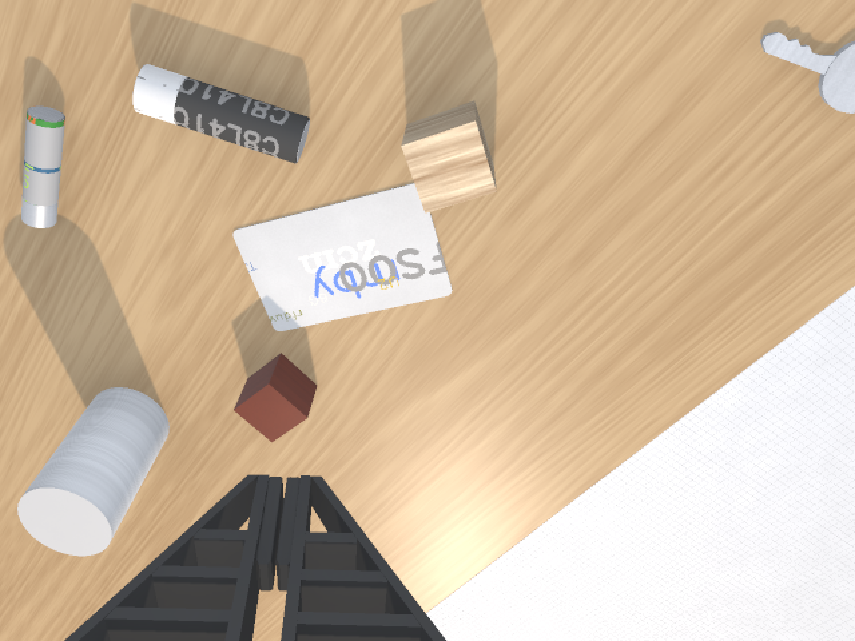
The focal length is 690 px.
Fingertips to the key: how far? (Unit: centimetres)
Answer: 24.5 cm
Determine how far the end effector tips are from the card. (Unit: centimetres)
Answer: 20.0 cm
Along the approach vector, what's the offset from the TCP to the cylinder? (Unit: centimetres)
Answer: 14.8 cm
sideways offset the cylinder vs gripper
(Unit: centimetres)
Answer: left 10.8 cm
